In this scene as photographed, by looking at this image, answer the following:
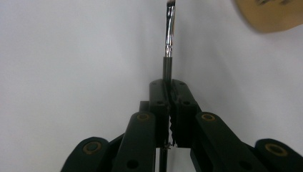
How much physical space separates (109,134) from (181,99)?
0.265 ft

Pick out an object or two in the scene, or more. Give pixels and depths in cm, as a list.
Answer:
- silver ferrule [170,32]: 9.5 cm
- thin brush [168,60]: 9.5 cm

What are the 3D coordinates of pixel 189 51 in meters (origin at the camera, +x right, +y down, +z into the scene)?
(0.032, -0.029, 0.132)

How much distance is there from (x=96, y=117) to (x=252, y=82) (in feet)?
0.452

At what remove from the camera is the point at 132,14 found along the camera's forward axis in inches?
5.01

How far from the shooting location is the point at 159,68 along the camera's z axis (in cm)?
13.1

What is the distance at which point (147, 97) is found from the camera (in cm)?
13.2

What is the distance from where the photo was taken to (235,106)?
0.137 m

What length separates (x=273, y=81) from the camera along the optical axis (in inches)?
5.40

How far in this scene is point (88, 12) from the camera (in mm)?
125

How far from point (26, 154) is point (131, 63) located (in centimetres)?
11.6

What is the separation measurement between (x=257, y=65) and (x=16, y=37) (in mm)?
203

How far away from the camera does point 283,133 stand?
0.140 meters

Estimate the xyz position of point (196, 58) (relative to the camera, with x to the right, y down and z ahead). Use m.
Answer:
(0.039, -0.023, 0.132)

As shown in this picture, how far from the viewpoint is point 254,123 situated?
138mm
